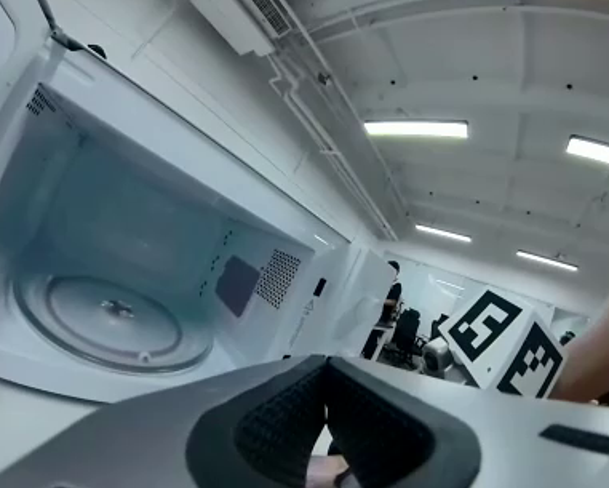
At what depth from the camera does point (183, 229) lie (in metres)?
0.418

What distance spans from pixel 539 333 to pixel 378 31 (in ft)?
10.588

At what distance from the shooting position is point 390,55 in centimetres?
233.9

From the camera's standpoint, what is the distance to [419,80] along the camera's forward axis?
8.139 feet

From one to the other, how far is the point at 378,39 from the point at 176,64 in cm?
225.8

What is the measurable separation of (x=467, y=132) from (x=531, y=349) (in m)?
2.676

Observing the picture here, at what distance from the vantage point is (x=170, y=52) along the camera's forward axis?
6.600 ft

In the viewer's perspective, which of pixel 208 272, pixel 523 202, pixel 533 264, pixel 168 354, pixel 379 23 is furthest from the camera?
pixel 533 264

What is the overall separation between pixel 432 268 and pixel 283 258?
5.778 m

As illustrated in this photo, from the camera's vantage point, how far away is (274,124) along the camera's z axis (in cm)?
326.4

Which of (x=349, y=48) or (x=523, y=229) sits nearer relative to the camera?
(x=349, y=48)

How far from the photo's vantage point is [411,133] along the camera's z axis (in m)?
2.450

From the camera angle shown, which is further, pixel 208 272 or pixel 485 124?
pixel 485 124

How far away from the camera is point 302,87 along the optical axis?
2.931 metres

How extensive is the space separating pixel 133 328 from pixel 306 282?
21.3 cm

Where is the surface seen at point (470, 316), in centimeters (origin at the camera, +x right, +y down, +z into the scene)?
(13.5, 5.9, 16.6)

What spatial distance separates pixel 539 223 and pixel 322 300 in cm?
560.0

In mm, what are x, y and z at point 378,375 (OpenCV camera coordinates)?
(28, 51, 84)

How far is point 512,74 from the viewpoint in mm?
1695

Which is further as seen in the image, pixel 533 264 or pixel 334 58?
pixel 533 264

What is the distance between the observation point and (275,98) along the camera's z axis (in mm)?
3138

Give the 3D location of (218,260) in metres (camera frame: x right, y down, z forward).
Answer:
(-0.157, 0.029, 0.428)

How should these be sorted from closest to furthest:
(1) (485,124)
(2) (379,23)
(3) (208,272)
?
(3) (208,272), (2) (379,23), (1) (485,124)
